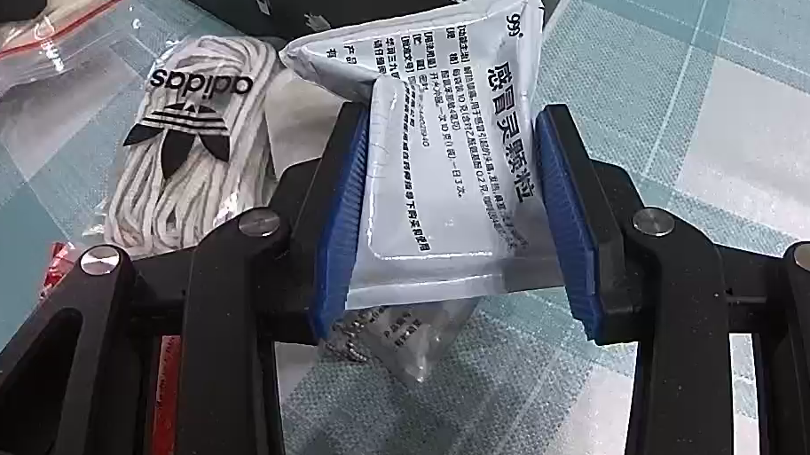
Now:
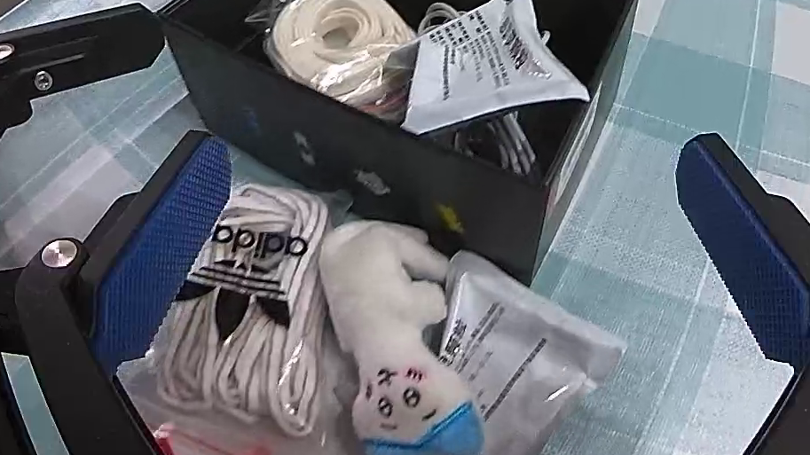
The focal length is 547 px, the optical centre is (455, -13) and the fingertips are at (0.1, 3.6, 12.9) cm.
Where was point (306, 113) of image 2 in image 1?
out of view
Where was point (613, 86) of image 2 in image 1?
out of view
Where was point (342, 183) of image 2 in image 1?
[295, 31]
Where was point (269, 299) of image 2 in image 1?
[212, 136]
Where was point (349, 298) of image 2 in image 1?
[292, 133]
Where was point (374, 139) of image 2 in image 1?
out of view
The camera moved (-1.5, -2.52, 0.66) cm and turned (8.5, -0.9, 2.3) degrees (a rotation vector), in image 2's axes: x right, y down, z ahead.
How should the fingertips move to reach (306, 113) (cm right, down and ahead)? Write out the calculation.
Same point in image 1: out of view, so can't triangulate
Depth ~ 18.1 cm
Right of the camera ~ -5.2 cm
Down from the camera ~ 4.4 cm
Offset = (right, down, depth) - fingertips = (-5.2, 4.4, 18.1) - (0.1, 3.6, 12.9) = (-5.3, 0.8, 5.2) cm
Between the fingers? no
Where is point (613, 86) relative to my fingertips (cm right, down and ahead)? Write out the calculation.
Same point in image 1: out of view, so can't triangulate
Depth ~ 23.0 cm
Right of the camera ~ 6.9 cm
Down from the camera ~ 4.3 cm
Offset = (right, down, depth) - fingertips = (6.9, 4.3, 23.0) - (0.1, 3.6, 12.9) = (6.8, 0.7, 10.1) cm
Between the fingers? no
